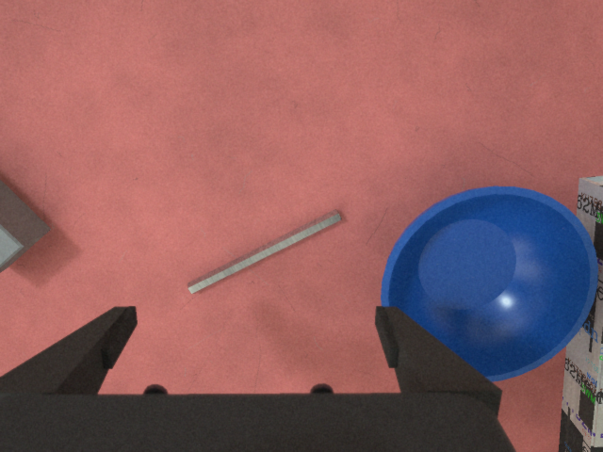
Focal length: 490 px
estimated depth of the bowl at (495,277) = 21.6 cm
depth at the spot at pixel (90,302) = 22.4 cm
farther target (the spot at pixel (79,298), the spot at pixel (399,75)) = the spot at pixel (79,298)
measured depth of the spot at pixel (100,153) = 20.3 cm
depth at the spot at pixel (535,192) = 17.8 cm
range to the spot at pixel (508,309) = 21.7 cm
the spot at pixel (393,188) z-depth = 20.8 cm
